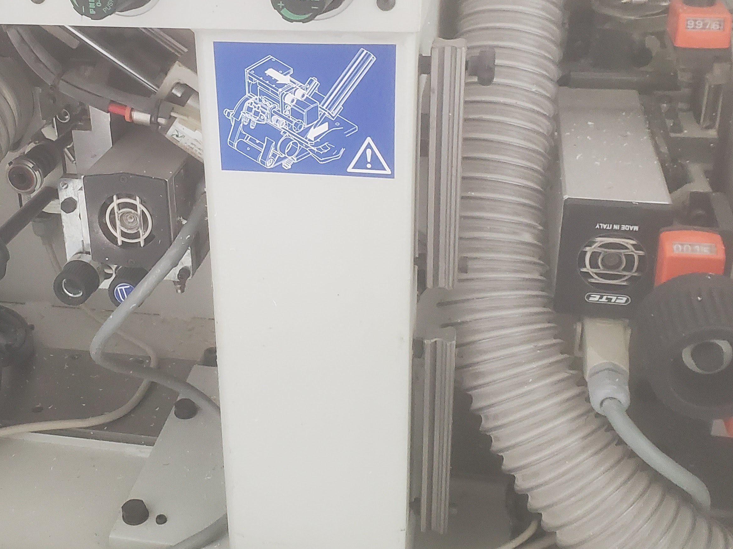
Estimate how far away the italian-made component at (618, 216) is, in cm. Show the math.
Opposite edges: (617, 90), (607, 317)
Physical span ≈ 14.7 cm
Span in the image = √((617 - 607)² + (317 - 90)²) = 227 px
Focal length ≈ 960 px
Depth = focal length × physical span / span in the image = 960 × 14.7 / 227 = 62.2 cm
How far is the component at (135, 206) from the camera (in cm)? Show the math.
Opposite edges: (143, 127), (143, 269)
Physical span ≈ 10.1 cm
Span in the image = 269 - 127 = 142 px
Depth = focal length × physical span / span in the image = 960 × 10.1 / 142 = 68.3 cm
